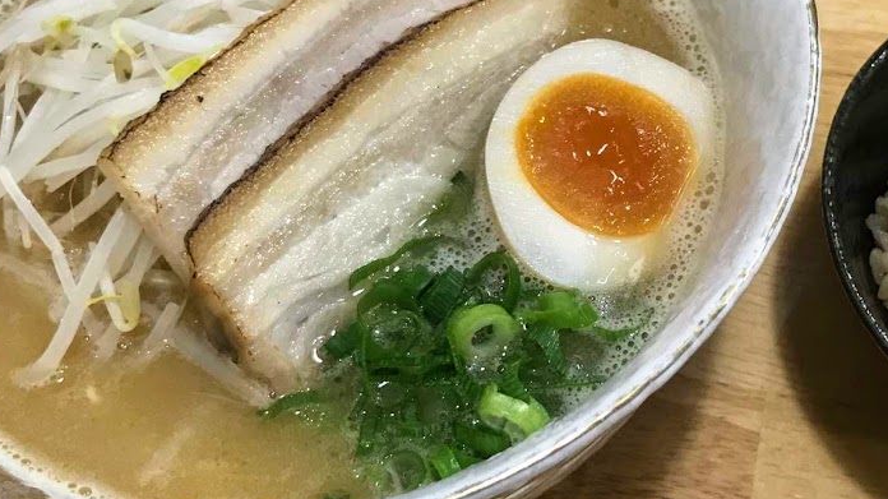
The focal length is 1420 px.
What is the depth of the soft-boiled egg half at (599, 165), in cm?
27.4
